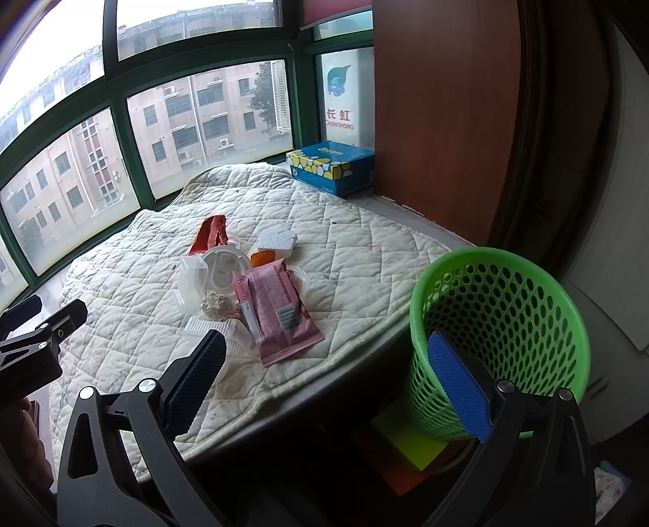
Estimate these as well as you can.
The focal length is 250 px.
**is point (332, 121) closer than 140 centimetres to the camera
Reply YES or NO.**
YES

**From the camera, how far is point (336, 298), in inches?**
Its depth is about 13 inches.

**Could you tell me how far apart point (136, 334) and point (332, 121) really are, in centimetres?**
Roughly 114 centimetres in a straight line.

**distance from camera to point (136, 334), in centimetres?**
Somewhere near 31 centimetres.

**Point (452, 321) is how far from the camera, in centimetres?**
Its depth is about 39 centimetres.

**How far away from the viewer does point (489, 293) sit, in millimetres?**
342 millimetres from the camera.

